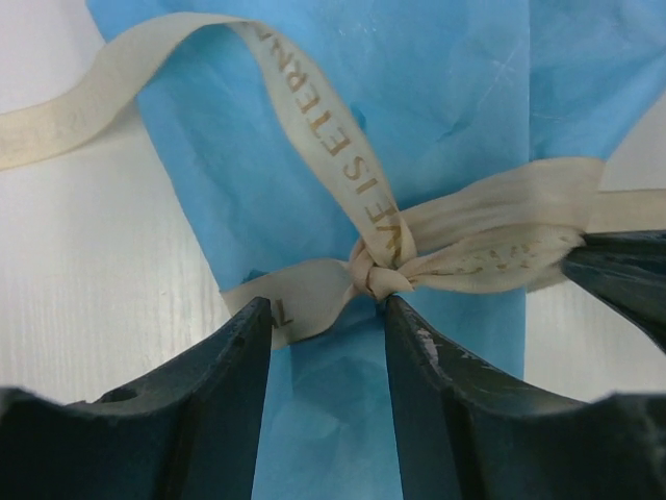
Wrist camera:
forward gap from the jaw tips along the approach axis to the cream ribbon located at (380, 273) = 5 millimeters
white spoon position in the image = can't see any white spoon
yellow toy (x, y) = not in view
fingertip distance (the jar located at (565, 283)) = not visible
